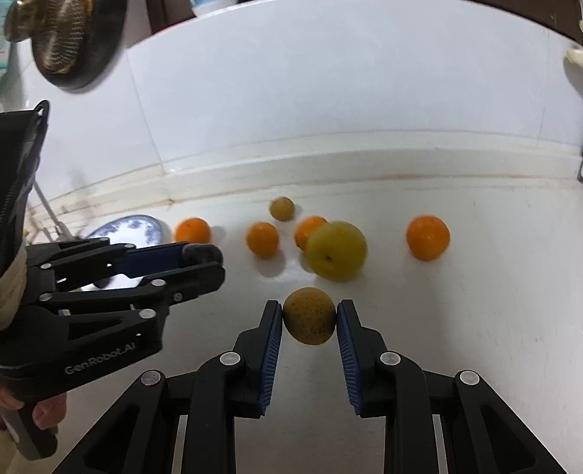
(1) Answer this for the image: the spot at pixel column 133, row 165 closer to the camera than the spot at pixel column 196, row 120?
Solution: No
(2) how far is it the spot at pixel column 386, row 313 to the spot at pixel column 397, row 86
I need it in millimeters. Roughly is fine. Use a full sentence.
Solution: The Euclidean distance from the spot at pixel column 386, row 313 to the spot at pixel column 397, row 86 measures 250 mm.
(3) Please identify which of the spot at pixel column 243, row 120 and the spot at pixel column 527, row 344 is nearest the camera. Use a full sentence.
Solution: Of the spot at pixel column 243, row 120 and the spot at pixel column 527, row 344, the lower depth value goes to the spot at pixel column 527, row 344.
(4) Could you check which is nearer to the camera, the spot at pixel column 397, row 86 or the spot at pixel column 430, row 248? Use a full sentence.
Solution: The spot at pixel column 397, row 86 and the spot at pixel column 430, row 248 differ in depth, and the closer of them is the spot at pixel column 430, row 248.
(5) What's the distance to the spot at pixel column 386, row 313 from the camera position (millimeters)? Roughly is fine. Use a full sentence.
Solution: The distance between the lens and the spot at pixel column 386, row 313 is 186 mm.
